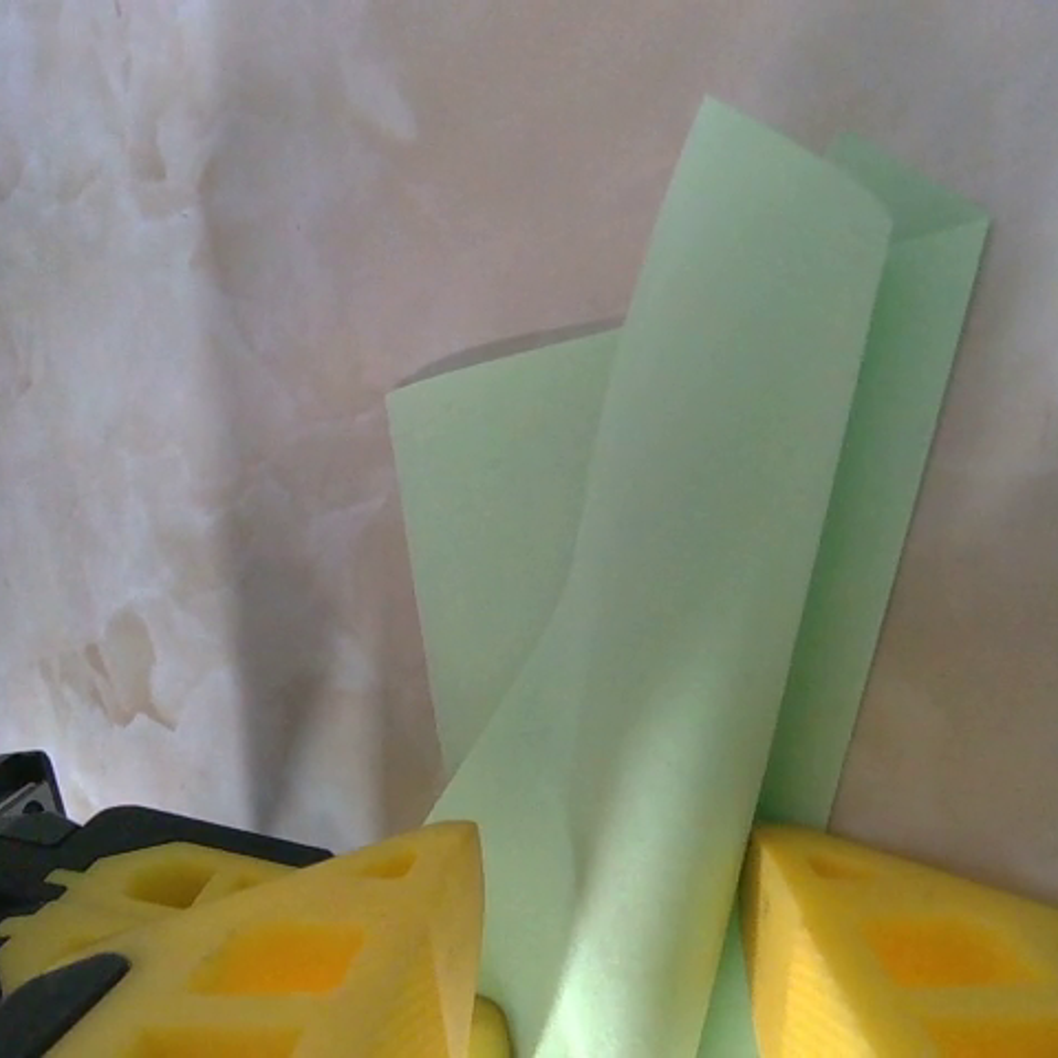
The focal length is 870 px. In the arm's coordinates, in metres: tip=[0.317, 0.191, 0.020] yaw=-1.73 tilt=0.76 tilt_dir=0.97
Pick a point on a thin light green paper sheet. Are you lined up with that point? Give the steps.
Thin light green paper sheet: at (494, 439)
Where the gripper would land, going straight down: (616, 866)
Error right in the image ≈ -0.028 m
Error up in the image ≈ 0.045 m
Image right, in the arm's axes = (cos(yaw), sin(yaw)) = (cos(-1.73), sin(-1.73)) = (-0.159, -0.987)
Image up, in the arm's axes = (-sin(yaw), cos(yaw)) = (0.987, -0.159)
Move = error right * image right + error up * image up = -0.028 * (-0.159, -0.987) + 0.045 * (0.987, -0.159) = (0.049, 0.020) m
New position = tip + move = (0.317, 0.191) + (0.049, 0.020) = (0.366, 0.211) m
Distance to move = sqrt(0.049^2 + 0.020^2) = 0.053 m
Lined up (within 0.02 m)? 0.053 >= 0.02, so no
